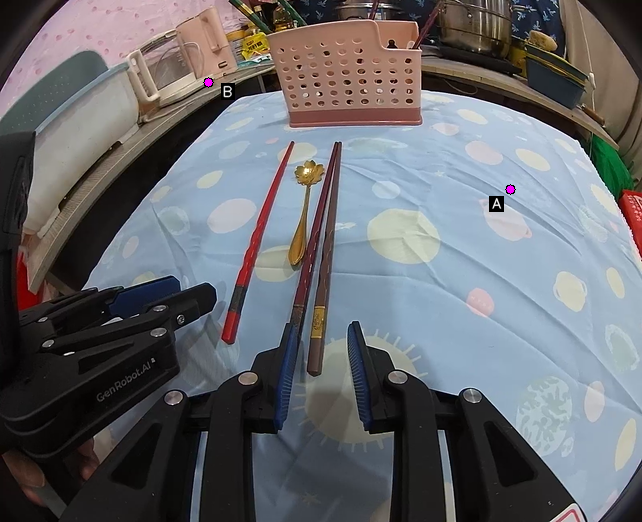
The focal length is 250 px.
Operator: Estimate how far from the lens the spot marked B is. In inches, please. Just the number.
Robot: 18.0
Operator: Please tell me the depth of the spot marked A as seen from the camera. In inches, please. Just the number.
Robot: 7.0
